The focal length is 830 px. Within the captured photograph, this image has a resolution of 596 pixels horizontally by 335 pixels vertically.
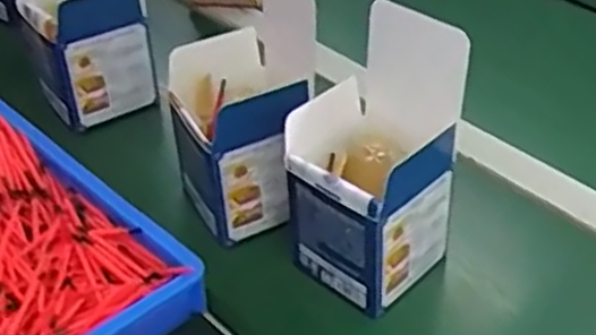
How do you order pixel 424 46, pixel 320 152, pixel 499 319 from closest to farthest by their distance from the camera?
pixel 424 46 < pixel 320 152 < pixel 499 319

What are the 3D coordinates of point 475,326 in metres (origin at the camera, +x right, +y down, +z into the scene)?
(0.137, 0.124, 0.638)

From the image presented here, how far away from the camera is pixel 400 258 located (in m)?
0.557

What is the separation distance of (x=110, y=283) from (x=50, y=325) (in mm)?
50

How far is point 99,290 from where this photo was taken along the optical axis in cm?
54.0

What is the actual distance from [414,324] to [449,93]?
189mm

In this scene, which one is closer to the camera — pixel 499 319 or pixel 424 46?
pixel 424 46

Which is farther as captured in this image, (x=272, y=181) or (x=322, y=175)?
(x=272, y=181)

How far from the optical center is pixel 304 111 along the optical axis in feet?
1.827

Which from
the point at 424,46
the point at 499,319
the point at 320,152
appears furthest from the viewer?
the point at 499,319

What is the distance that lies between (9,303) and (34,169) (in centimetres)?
11.5

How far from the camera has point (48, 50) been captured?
73.0 cm

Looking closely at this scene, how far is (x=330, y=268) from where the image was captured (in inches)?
23.03

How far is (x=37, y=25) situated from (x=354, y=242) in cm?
34.9

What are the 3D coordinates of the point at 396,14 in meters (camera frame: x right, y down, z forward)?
(0.062, -0.098, 0.525)

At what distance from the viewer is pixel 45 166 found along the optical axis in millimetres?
623

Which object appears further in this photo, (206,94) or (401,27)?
(206,94)

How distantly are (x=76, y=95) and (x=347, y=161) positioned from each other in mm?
271

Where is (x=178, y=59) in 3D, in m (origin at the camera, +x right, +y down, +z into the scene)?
(-0.087, -0.080, 0.620)

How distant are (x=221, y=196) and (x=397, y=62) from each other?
161 mm

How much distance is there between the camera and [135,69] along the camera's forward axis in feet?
2.412

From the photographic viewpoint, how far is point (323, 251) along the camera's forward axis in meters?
0.581

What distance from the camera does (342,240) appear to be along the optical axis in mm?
550
